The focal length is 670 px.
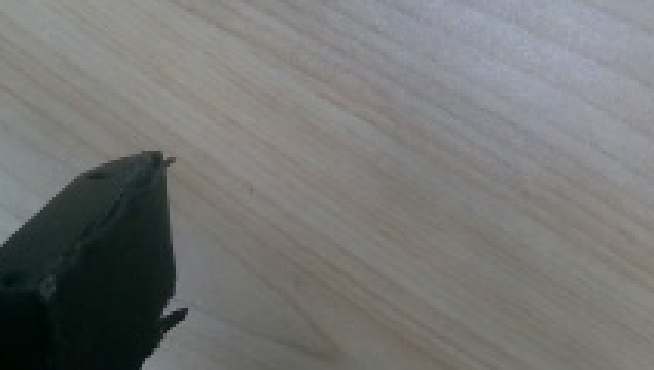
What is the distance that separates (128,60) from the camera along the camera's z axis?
143mm

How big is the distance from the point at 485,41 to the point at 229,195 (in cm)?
6.6

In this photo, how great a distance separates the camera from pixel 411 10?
14.4 cm

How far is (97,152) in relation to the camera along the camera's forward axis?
0.146m

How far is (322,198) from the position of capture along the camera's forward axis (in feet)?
0.492

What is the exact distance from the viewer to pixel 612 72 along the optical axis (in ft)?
0.488

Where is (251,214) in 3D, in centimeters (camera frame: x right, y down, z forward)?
(-1.6, 0.6, 15.0)

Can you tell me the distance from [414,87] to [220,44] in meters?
0.043

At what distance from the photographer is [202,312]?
153 mm

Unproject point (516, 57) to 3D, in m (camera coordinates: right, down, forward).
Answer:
(0.043, -0.029, 0.147)

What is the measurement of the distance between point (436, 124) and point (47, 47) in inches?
3.31

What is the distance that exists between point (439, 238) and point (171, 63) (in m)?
0.071

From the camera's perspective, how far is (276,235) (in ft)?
0.494

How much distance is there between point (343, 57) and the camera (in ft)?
0.476

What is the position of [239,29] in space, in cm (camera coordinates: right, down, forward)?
(-1.9, -3.3, 14.3)

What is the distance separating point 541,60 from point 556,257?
1.82 inches

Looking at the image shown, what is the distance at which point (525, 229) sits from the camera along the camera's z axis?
0.504 feet

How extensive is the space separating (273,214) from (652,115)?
0.296ft
